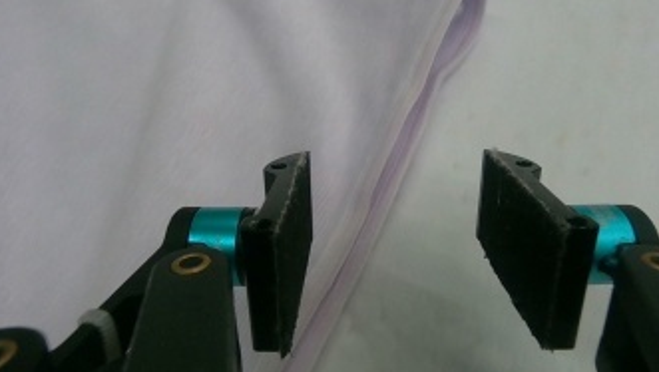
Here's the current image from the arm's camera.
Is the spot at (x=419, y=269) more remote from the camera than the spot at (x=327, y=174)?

no

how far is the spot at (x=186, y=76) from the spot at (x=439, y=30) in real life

Close to 10.3 centimeters.

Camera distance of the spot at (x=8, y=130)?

I'd say 17.6 centimeters.

